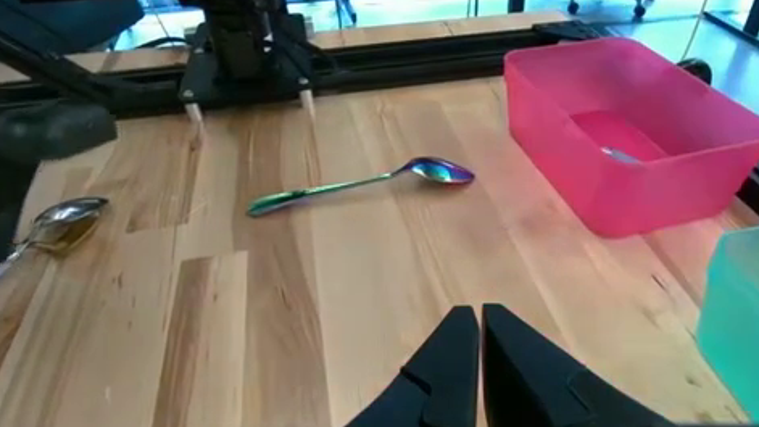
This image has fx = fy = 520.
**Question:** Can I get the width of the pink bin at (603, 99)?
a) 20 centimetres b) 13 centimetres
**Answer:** a

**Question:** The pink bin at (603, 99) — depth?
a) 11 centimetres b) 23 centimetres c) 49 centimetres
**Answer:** c

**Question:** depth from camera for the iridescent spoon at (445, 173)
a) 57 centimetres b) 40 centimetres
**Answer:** b

